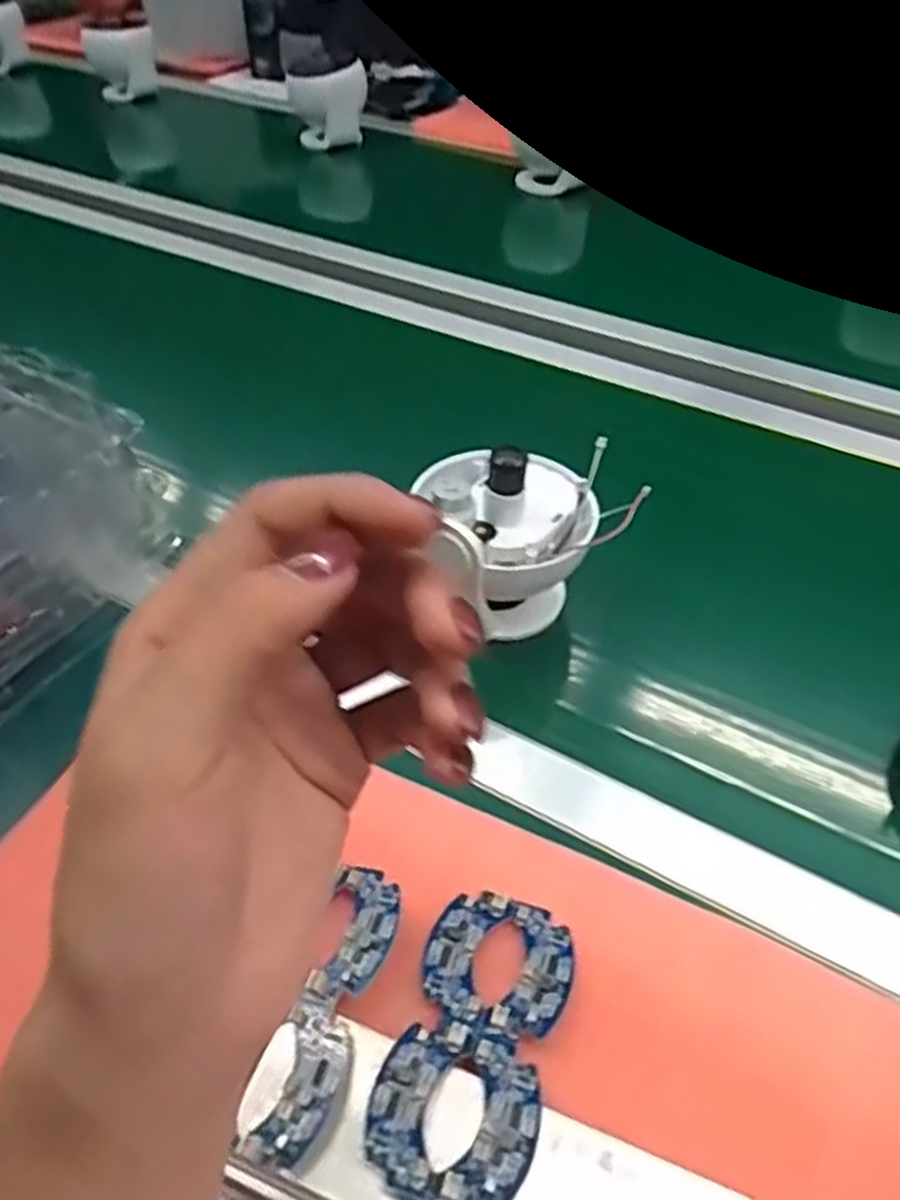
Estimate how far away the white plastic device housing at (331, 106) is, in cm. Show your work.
Edges: (325, 71), (325, 152)
Real span ≈ 11.8 cm
Span in the image = 152 − 71 = 81 px
Focal length ≈ 830 px
Depth = focal length × real span / span in the image = 830 × 11.8 / 81 = 120.9 cm
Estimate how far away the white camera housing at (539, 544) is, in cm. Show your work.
Edges: (432, 560), (607, 439)
Real span ≈ 13.9 cm
Span in the image = √((607 − 432)² + (560 − 439)²) = 213 px
Depth = focal length × real span / span in the image = 830 × 13.9 / 213 = 54.2 cm
